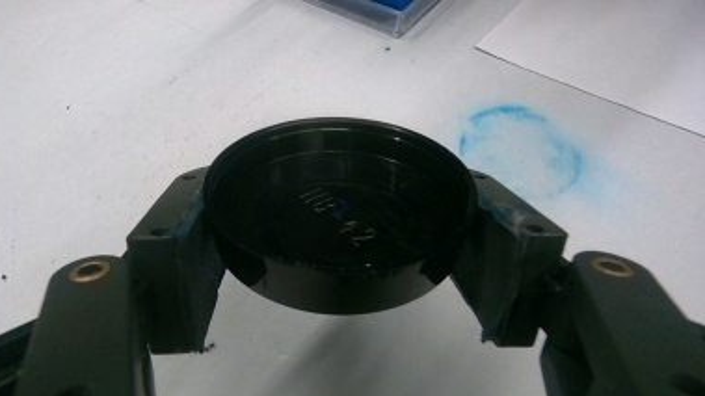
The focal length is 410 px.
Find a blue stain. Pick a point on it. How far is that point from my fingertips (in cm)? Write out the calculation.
Where the fingertips would meet: pixel (328, 205), depth ≈ 10.8 cm
Blue stain: pixel (514, 145), depth ≈ 16.3 cm
Ahead = object depth - fingertip depth = 16.3 - 10.8 = 5.5 cm
Right of the fingertips ≈ 7.8 cm
Down from the fingertips ≈ -2.7 cm
Straight-line distance = √(ahead² + right² + down²) = √(5.5² + 7.8² + (-2.7)²) = 9.9 cm
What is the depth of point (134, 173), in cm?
17.9
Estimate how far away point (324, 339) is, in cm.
13.3
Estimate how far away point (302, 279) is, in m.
0.07
